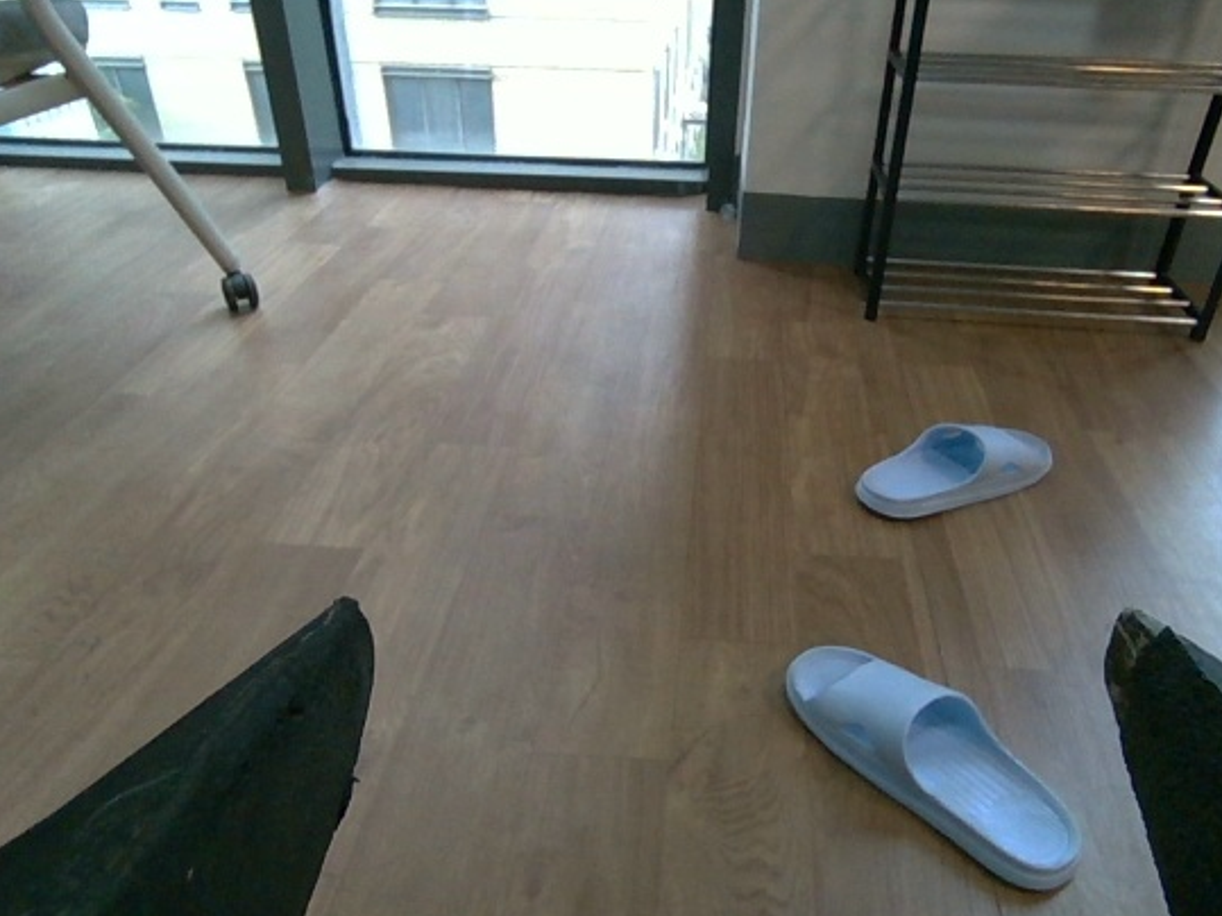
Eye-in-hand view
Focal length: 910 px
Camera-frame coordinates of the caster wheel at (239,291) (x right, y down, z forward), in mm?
(-594, -218, 1302)
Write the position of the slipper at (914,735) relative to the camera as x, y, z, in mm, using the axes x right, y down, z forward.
(194, 215, 660)
